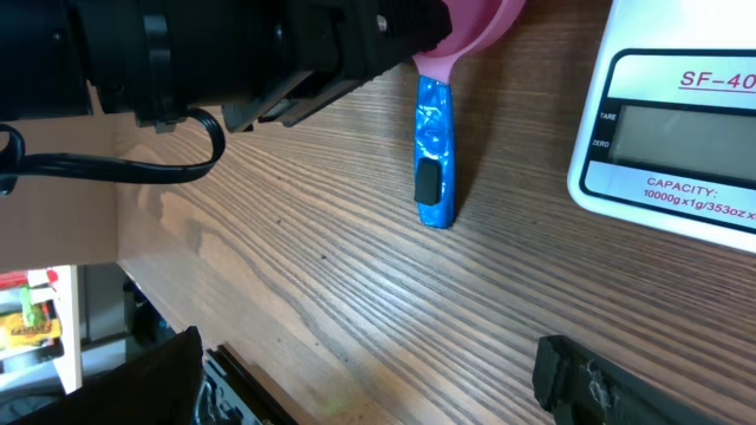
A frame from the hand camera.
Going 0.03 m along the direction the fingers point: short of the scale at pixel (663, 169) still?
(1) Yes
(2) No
1
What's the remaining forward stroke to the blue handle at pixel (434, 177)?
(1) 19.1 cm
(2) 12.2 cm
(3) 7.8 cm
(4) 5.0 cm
2
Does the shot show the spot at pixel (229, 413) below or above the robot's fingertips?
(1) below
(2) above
1
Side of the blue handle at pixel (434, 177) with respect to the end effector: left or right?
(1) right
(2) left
1
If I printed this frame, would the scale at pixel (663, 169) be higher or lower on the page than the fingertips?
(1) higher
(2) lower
1
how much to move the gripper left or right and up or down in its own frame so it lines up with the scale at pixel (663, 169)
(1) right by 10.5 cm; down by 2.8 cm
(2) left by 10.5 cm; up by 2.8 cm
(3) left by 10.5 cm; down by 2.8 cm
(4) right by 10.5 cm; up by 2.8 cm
4
